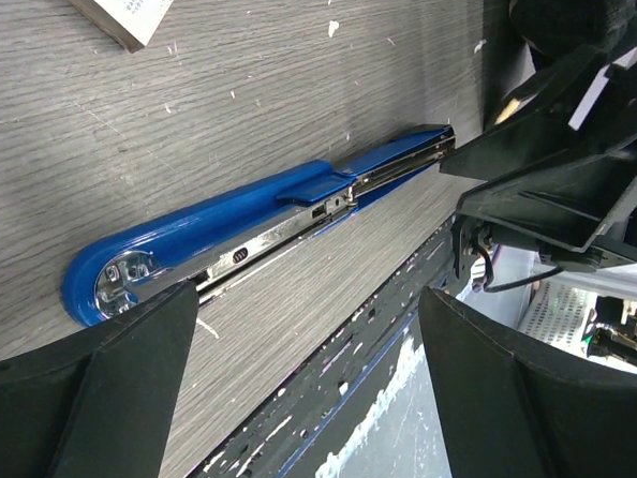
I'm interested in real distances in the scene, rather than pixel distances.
The vector from the spot at 128,252 to the spot at 227,404 has a length of 11.3 cm.
The spot at 227,404 lies at roughly 22.7 cm from the camera.
The spot at 148,152 and the spot at 75,397 sit about 11.2 cm from each other.
The distance of the spot at 124,348 from the spot at 584,338 is about 87.6 cm.
Relative to the camera, the spot at 148,152 sits at a depth of 16.4 cm.
